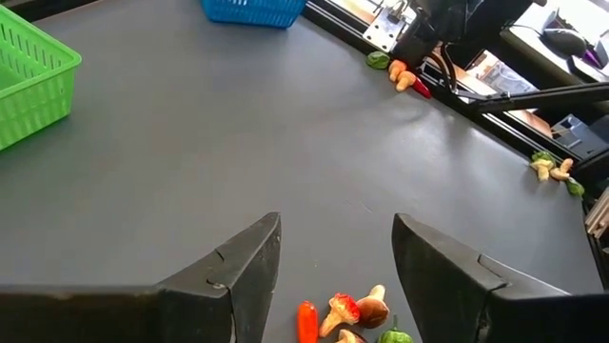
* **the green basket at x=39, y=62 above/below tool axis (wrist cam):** 2.2 in up
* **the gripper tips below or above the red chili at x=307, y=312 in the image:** Above
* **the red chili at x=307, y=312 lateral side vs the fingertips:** Left
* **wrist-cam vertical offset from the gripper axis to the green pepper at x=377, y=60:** 2.3 in up
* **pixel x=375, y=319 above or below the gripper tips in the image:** Below
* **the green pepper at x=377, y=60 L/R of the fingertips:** Right
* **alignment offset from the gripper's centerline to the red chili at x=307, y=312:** 0.4 in left and 4.6 in down
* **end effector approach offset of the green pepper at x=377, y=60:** 16.7 in
